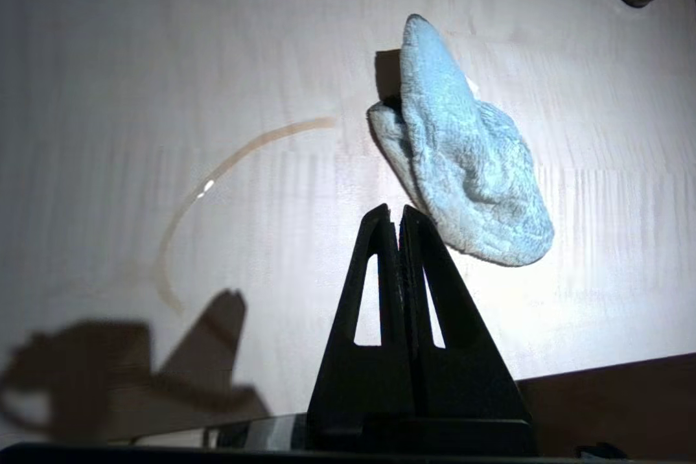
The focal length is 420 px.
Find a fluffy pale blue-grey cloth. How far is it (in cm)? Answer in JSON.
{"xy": [455, 150], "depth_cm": 32.9}
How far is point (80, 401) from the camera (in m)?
0.262
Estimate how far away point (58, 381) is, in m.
0.259
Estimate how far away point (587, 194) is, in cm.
43.2
